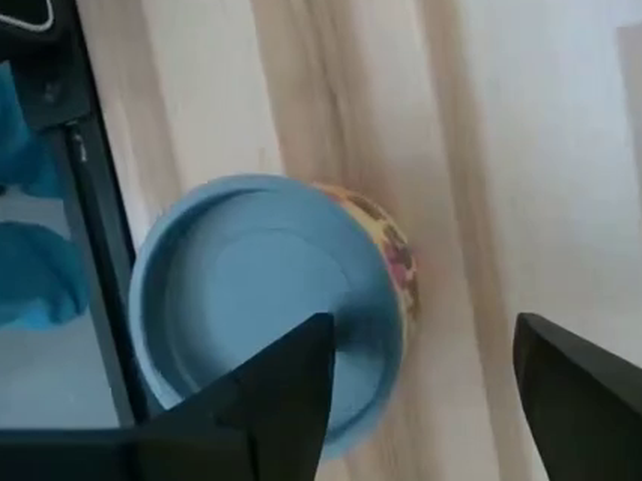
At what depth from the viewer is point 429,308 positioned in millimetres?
128

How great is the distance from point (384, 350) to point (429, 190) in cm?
4.5

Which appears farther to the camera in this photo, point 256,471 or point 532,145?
point 532,145

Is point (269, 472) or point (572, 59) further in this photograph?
point (572, 59)

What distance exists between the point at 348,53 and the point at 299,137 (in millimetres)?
25

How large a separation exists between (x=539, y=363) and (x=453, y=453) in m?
0.055

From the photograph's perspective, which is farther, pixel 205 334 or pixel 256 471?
pixel 205 334

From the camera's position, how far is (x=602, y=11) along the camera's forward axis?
105 mm

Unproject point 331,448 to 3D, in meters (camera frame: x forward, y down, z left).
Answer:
(0.107, 0.046, -0.002)

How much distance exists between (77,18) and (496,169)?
0.425 ft

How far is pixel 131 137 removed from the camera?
0.504 ft

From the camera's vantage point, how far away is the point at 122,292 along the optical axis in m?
0.161

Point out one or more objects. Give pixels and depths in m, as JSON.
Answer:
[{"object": "black rail", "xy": [92, 205], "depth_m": 0.162}]

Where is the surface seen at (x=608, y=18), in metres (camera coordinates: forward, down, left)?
(0.105, -0.051, -0.066)

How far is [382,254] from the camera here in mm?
99

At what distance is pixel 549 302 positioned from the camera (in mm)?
117

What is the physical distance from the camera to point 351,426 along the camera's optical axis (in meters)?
0.105

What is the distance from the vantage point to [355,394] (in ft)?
0.351
